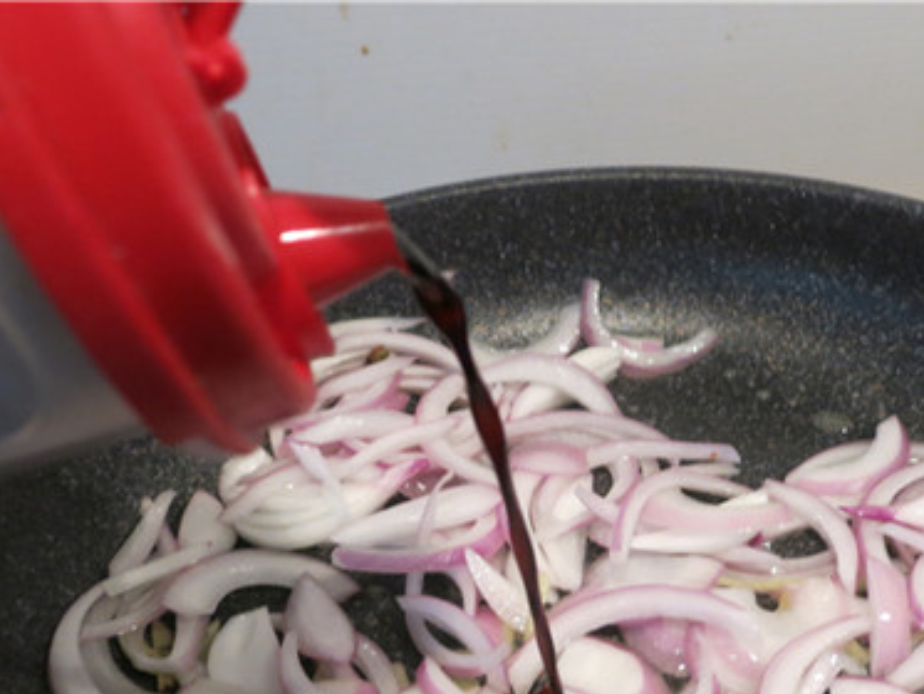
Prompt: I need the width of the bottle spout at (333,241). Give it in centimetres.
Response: 1.6 cm

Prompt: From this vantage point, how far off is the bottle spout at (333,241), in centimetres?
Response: 30.2 cm

